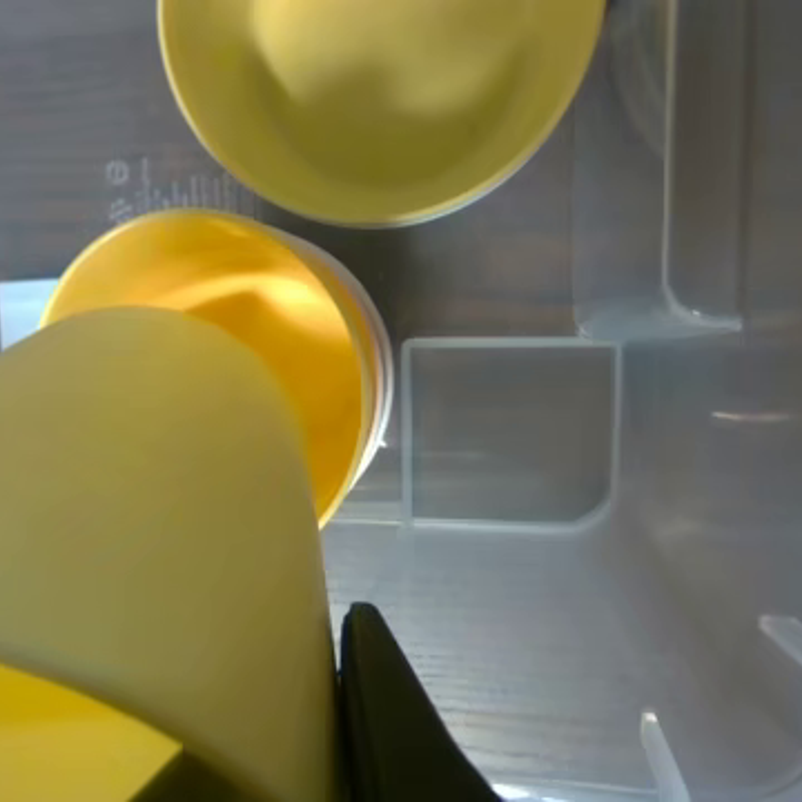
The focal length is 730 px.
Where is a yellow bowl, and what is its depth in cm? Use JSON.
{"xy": [373, 108], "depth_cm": 23.6}
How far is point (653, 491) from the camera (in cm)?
25.7
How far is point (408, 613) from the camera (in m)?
0.278
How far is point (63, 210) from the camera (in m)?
0.284
